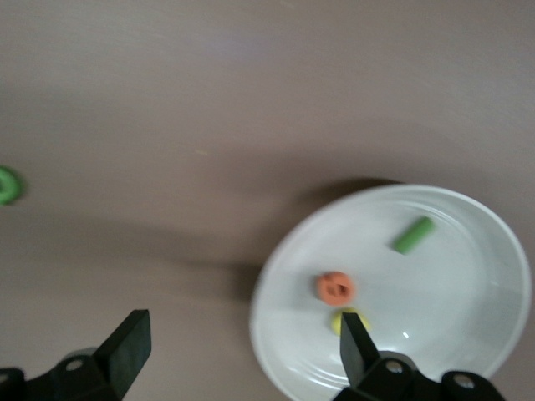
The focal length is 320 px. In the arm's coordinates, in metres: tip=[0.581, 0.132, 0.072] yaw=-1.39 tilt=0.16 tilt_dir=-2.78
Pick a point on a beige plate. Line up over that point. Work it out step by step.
Beige plate: pixel (468, 251)
Spot straight below the gripper: (250, 254)
Gap right in the image ~ 0.160 m
Gap up in the image ~ 0.002 m
Image right, in the arm's axes = (cos(yaw), sin(yaw)) = (cos(-1.39), sin(-1.39)) = (0.180, -0.984)
Image up, in the arm's axes = (-sin(yaw), cos(yaw)) = (0.984, 0.180)
Move = gap right * image right + gap up * image up = 0.160 * (0.180, -0.984) + 0.002 * (0.984, 0.180) = (0.031, -0.157) m
Target = tip + move = (0.581, 0.132) + (0.031, -0.157) = (0.612, -0.025) m
Length of the move = sqrt(0.031**2 + (-0.157)**2) = 0.160 m
Lined up before moving (within 0.02 m)? 0.160 >= 0.02, so no
